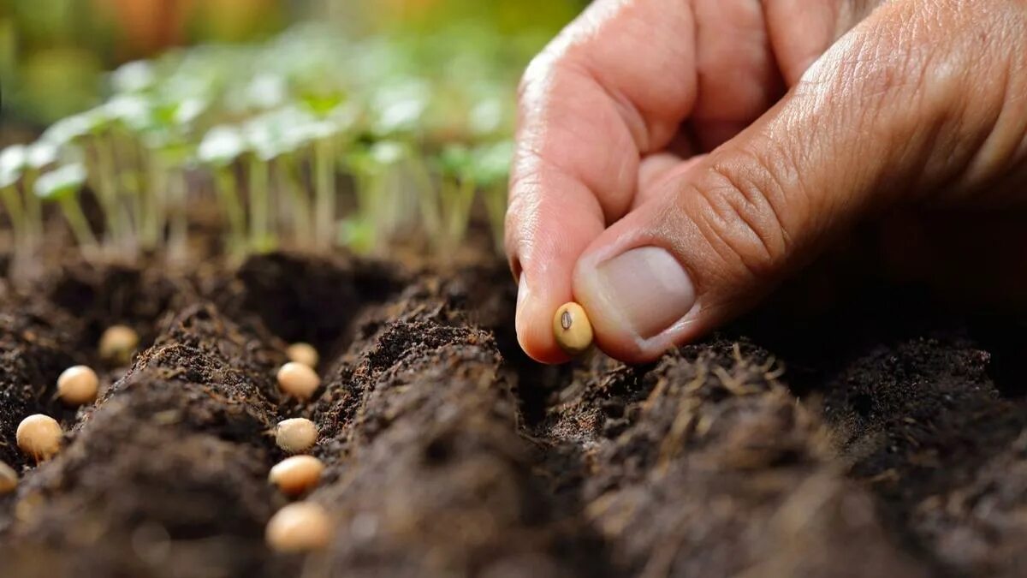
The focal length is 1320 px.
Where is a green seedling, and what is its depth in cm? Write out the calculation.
Location: (227, 179)
Endpoints: (217, 127), (240, 254)
Size in the image = √((240 − 217)² + (254 − 127)²) = 129 px
Real size ≈ 3.7 cm
Depth = focal length × real size ÷ size in the image = 1320 × 3.7 ÷ 129 = 37.9 cm
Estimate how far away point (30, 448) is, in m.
0.25
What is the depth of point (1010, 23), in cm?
24.4
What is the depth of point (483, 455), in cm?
19.7
